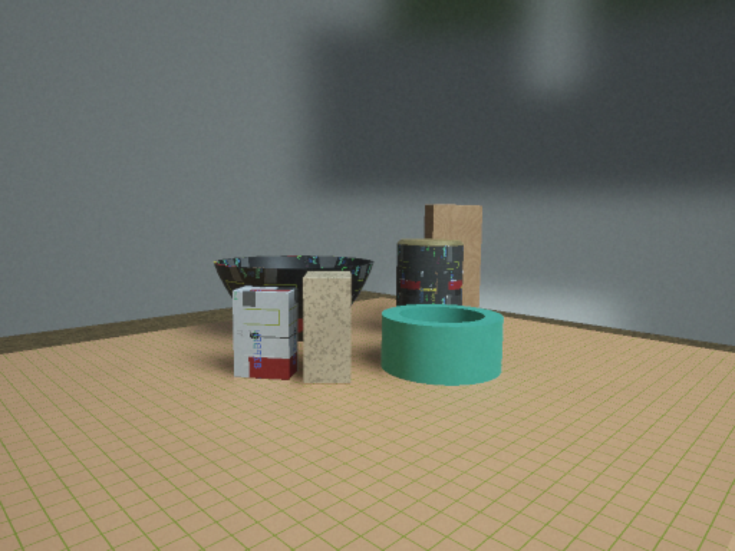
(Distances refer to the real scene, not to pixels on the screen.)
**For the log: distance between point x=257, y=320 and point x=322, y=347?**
~5.8 centimetres

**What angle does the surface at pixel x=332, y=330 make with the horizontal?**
~90 deg

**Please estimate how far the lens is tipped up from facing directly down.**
~84 deg

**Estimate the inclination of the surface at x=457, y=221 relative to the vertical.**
~0 deg

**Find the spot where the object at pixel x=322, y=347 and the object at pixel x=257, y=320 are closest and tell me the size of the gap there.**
~0.8 centimetres

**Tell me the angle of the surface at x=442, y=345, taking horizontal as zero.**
~90 deg

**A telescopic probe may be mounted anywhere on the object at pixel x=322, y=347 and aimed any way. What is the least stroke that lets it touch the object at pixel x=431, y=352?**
~2.8 centimetres

